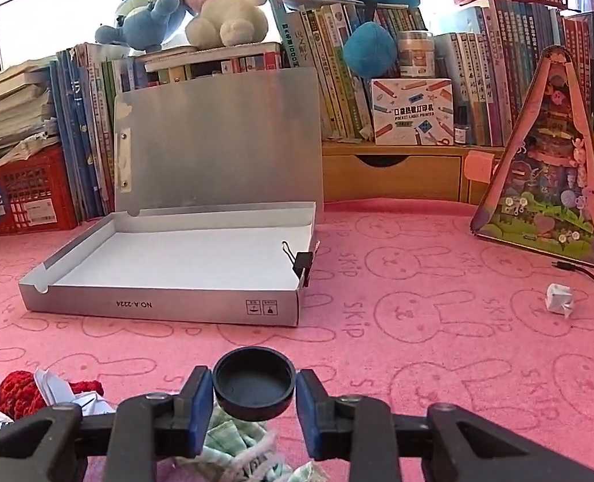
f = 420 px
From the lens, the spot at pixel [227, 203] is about 60.6 cm away.
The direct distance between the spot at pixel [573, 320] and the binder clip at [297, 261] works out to 27.4 cm.
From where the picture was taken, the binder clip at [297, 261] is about 39.6 cm away.
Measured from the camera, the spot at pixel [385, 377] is 29.7 cm away.
